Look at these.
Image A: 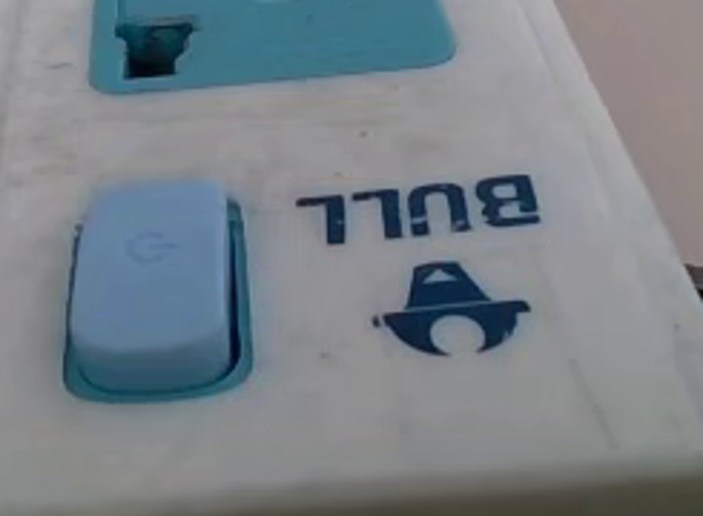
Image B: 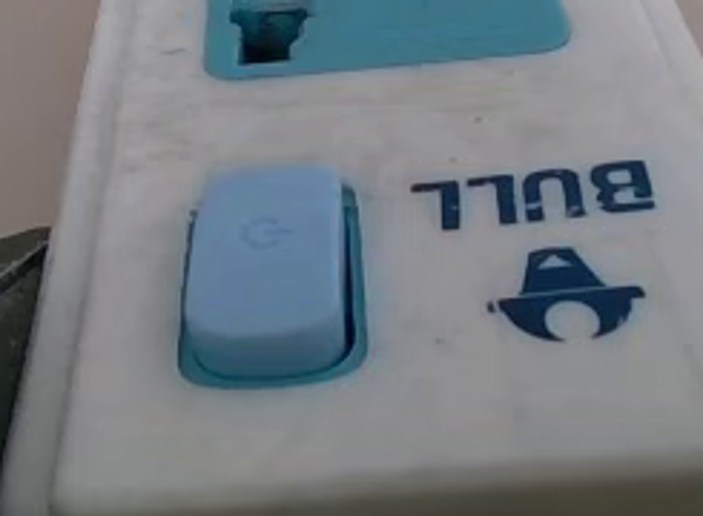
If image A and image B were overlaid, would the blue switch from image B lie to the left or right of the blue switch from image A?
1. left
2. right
2.
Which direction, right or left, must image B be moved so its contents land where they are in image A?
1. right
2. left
2.
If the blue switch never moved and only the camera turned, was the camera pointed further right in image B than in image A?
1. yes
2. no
2.
